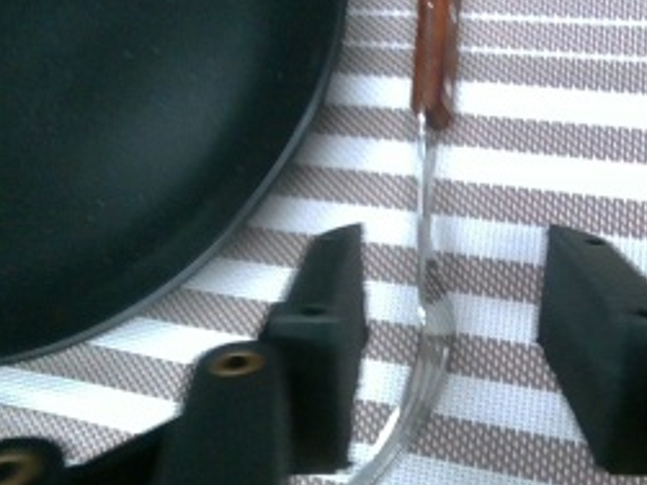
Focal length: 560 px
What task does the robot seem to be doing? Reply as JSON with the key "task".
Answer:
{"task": "reaching to pick up a metal utensil with a brown handle"}
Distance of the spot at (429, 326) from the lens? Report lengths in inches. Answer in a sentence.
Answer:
The spot at (429, 326) sits about 6.1 inches away.
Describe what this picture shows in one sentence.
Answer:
Black gripper jaws are positioned around a shiny metal utensil with a brown handle, which lies on a striped cloth beside a dark, round dish or pan.
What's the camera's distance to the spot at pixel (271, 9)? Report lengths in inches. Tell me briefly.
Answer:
Depth: 7.4 inches.
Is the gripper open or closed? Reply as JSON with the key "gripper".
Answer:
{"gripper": "open"}
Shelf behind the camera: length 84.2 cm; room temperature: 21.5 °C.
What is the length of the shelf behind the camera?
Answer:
84.2 cm
